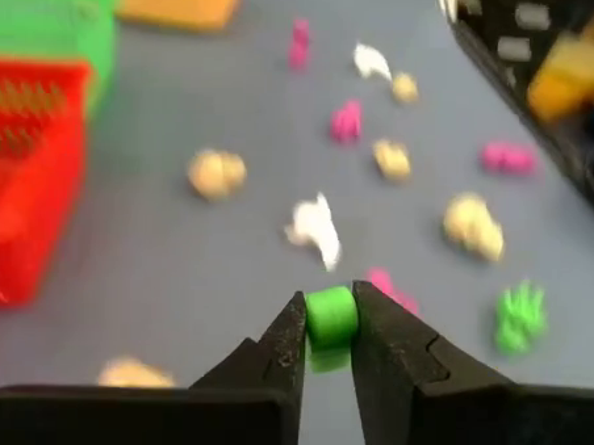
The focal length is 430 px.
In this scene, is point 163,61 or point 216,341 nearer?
point 216,341

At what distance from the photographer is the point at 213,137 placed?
0.26 m

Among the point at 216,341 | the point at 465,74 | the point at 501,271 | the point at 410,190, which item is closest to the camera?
the point at 216,341

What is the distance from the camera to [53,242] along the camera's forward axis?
18.1cm

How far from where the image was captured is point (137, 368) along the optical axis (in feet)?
0.47

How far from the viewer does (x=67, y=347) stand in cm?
15.6

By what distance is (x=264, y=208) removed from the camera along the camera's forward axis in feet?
0.74

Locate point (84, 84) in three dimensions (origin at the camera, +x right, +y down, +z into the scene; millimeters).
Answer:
(-95, -62, 184)

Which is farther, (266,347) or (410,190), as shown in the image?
(410,190)

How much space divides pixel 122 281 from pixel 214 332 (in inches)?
1.87

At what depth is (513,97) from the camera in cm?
36.4

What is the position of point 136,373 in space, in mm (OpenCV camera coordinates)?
(-55, 51, 140)

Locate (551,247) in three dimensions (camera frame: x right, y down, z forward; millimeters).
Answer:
(137, 14, 238)

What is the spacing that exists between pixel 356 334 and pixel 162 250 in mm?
136

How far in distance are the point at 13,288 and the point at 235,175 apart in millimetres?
117

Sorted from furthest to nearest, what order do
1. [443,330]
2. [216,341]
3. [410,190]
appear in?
1. [410,190]
2. [443,330]
3. [216,341]

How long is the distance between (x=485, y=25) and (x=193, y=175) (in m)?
0.56

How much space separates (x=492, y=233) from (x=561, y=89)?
41.76 inches

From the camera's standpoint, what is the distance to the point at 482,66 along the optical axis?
0.40 metres

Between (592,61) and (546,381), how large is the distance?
115.7cm

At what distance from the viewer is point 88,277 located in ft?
0.59

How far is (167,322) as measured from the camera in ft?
0.56

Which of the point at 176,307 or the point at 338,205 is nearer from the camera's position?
the point at 176,307
